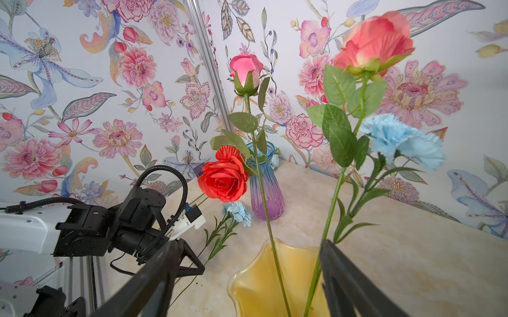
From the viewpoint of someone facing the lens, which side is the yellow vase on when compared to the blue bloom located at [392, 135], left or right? Right
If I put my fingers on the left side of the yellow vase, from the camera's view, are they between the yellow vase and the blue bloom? No
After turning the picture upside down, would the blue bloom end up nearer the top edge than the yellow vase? No
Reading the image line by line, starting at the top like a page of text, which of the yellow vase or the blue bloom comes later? The yellow vase
